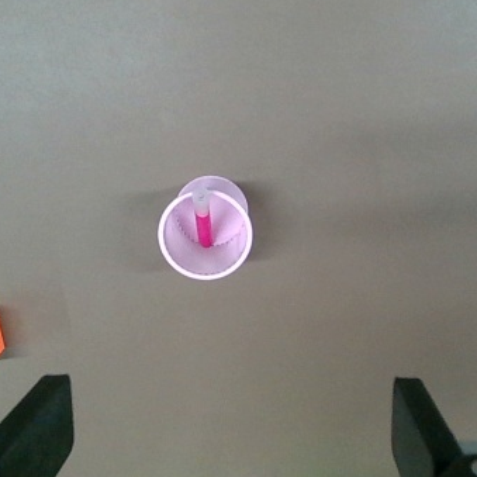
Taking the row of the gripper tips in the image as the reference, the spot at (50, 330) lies above it.
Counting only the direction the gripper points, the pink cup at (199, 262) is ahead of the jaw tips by 40.7 centimetres.
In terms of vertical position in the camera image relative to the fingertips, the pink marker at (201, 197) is further up.
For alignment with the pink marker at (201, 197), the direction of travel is left.
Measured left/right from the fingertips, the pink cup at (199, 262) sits 6.2 centimetres to the left.
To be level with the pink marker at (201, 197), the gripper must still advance 35.5 centimetres.
